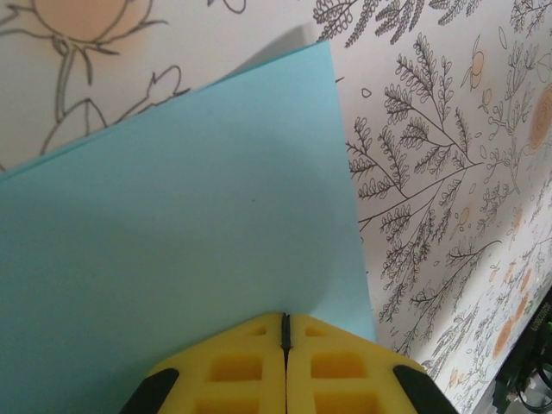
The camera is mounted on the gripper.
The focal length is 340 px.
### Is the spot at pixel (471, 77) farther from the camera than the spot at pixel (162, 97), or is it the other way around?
the spot at pixel (471, 77)

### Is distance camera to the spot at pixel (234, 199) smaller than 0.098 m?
yes

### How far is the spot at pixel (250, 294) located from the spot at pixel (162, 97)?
0.050 m

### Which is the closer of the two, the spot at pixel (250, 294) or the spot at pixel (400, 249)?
the spot at pixel (250, 294)

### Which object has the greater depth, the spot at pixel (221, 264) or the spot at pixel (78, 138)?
the spot at pixel (221, 264)

